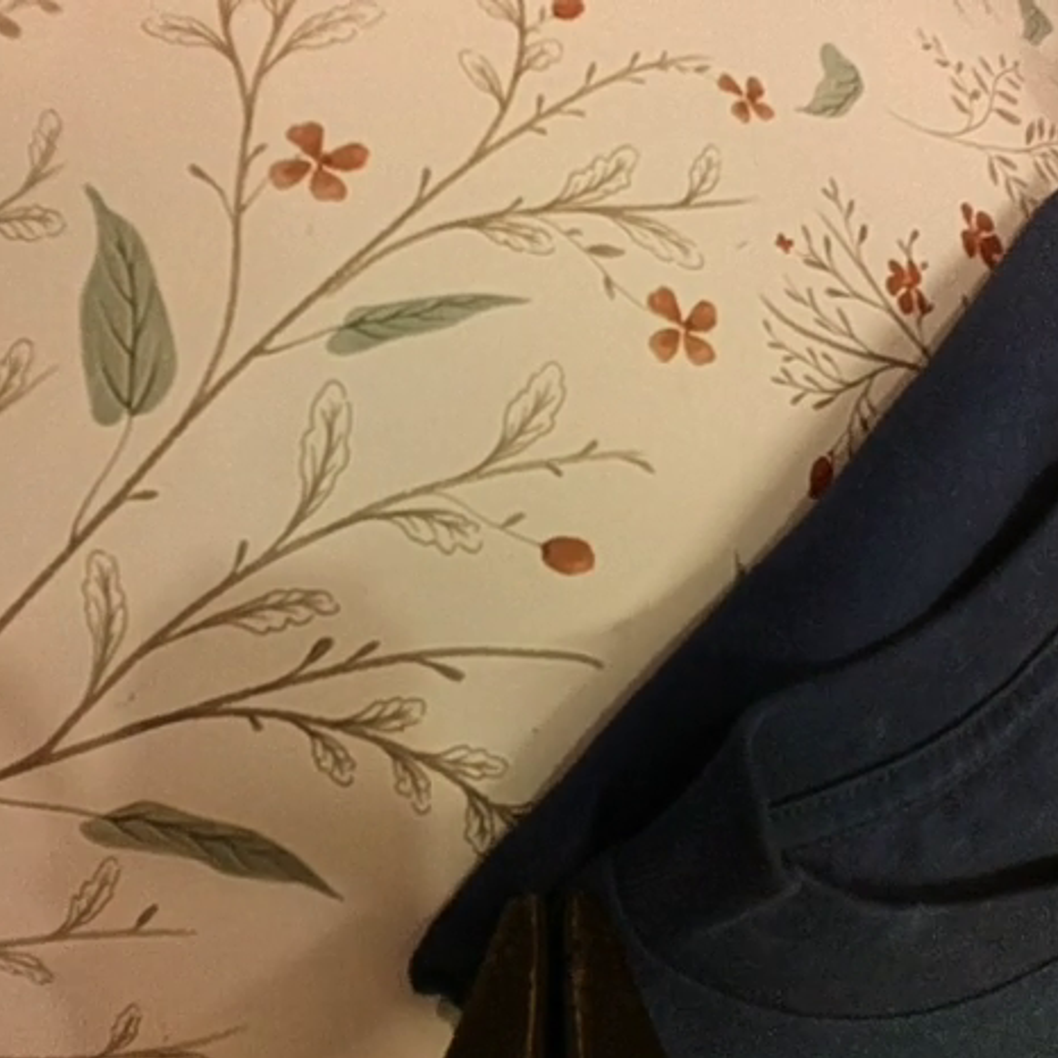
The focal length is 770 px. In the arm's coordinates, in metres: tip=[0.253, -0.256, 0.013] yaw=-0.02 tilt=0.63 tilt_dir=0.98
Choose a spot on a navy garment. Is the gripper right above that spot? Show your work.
Navy garment: at (970, 852)
Going straight down, the gripper lands at: (530, 901)
Gap right in the image ≈ 0.078 m
Gap up in the image ≈ -0.003 m
Image right, in the arm's axes = (cos(yaw), sin(yaw)) = (cos(-0.02), sin(-0.02)) = (1.000, -0.020)
Image up, in the arm's axes = (-sin(yaw), cos(yaw)) = (0.020, 1.000)
Move = gap right × image right + gap up × image up = 0.078 × (1.000, -0.020) + (-0.003) × (0.020, 1.000) = (0.078, -0.005) m
New position = tip + move = (0.253, -0.256) + (0.078, -0.005) = (0.331, -0.261) m
Distance to move = √(0.078² + (-0.005)²) = 0.078 m
Lined up (within 0.02 m)? 0.078 ≥ 0.02, so no
